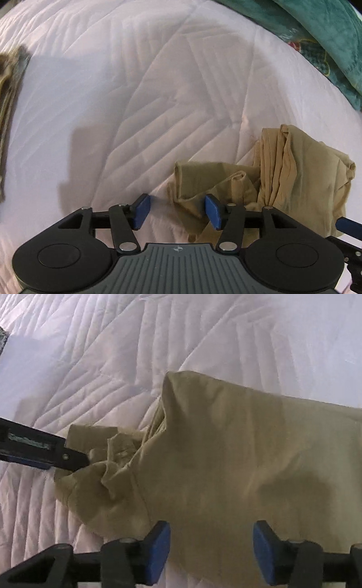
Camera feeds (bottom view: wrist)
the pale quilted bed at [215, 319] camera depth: 0.33 meters
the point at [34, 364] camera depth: 0.37 meters
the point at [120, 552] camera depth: 0.09 meters
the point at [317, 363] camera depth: 0.28 meters
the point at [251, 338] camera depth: 0.31 meters
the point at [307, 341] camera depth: 0.29 meters
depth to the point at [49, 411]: 0.33 meters
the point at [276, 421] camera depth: 0.21 meters
